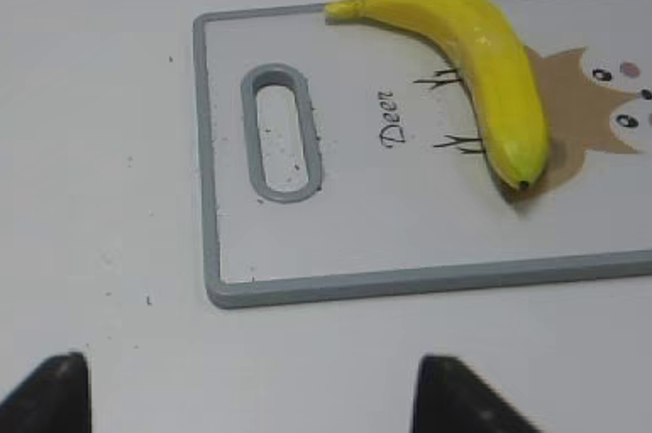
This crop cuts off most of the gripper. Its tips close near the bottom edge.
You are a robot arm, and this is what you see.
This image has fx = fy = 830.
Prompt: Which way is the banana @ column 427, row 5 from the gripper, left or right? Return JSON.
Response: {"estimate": "right"}

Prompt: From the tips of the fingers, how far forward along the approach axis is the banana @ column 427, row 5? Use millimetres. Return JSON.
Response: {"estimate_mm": 407}

